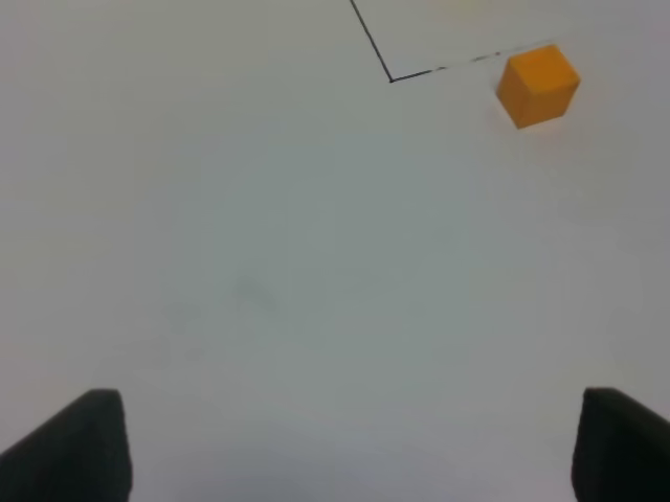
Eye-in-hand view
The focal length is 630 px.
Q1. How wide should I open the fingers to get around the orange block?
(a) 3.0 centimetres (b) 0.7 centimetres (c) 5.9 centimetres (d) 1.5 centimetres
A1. c

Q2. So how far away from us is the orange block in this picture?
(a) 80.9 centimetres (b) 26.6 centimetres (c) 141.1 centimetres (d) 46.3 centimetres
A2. d

